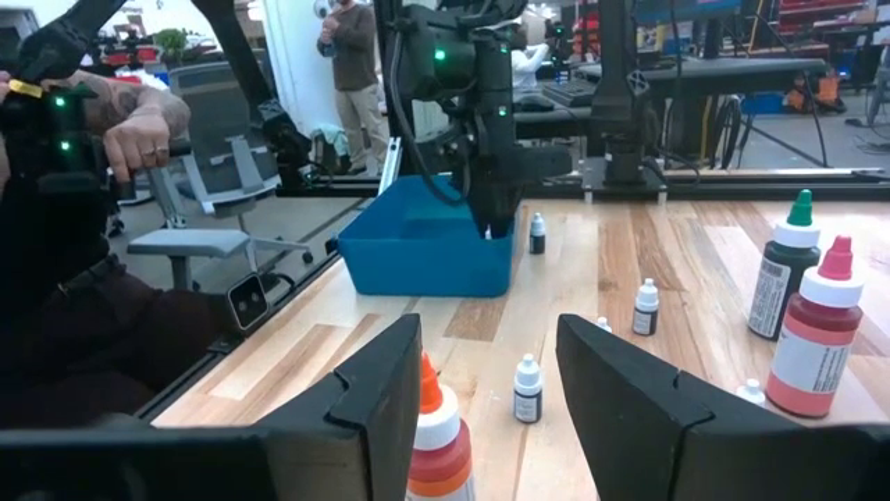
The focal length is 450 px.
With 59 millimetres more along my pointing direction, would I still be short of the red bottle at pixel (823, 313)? yes
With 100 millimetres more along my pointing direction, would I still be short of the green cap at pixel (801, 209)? yes
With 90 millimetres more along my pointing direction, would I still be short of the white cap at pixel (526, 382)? yes
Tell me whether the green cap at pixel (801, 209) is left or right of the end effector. right
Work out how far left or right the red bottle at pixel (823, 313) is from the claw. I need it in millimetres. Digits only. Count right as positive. 213
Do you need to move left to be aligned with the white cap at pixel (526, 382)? no
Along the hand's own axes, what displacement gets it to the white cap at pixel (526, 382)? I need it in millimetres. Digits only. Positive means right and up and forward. (43, -130, 155)
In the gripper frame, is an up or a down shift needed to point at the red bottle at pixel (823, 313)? down
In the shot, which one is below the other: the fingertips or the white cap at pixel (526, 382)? the white cap at pixel (526, 382)
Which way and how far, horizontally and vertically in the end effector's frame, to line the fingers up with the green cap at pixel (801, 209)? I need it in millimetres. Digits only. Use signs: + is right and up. (253, -31)
